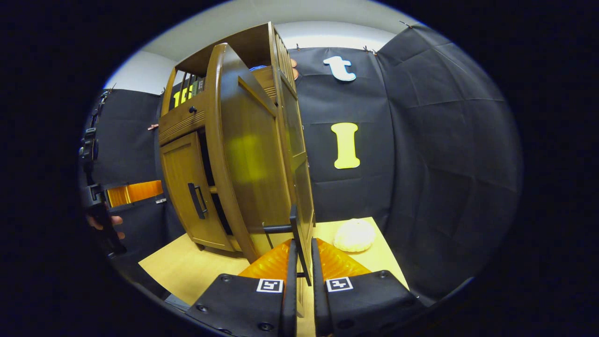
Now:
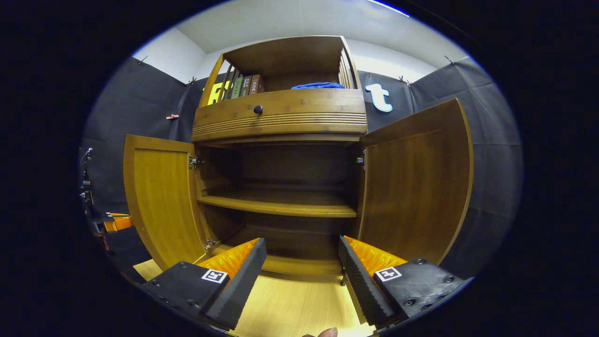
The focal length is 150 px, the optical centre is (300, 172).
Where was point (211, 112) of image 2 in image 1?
[168, 119]
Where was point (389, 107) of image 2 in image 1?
[352, 76]
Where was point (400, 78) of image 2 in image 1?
[365, 48]
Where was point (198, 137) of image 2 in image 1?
[162, 141]
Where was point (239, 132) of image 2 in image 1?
[184, 130]
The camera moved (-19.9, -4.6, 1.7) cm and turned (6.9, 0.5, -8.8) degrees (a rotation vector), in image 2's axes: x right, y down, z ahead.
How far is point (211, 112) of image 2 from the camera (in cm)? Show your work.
In image 1: (168, 119)
Lens distortion: too large to triangulate
Estimated depth: about 39.0 cm
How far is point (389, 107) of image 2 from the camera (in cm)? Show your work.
In image 1: (352, 76)
Lens distortion: too large to triangulate
Estimated depth: about 87.7 cm
